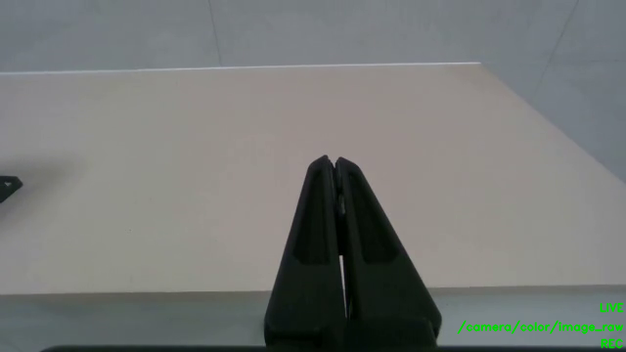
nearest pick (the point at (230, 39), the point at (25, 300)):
point at (25, 300)
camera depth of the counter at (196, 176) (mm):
404
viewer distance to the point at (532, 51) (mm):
775
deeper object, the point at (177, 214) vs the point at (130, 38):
point at (130, 38)
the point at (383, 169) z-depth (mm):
410
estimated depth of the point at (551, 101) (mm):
836
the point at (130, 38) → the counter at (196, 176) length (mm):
505
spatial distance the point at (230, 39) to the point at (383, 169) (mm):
497
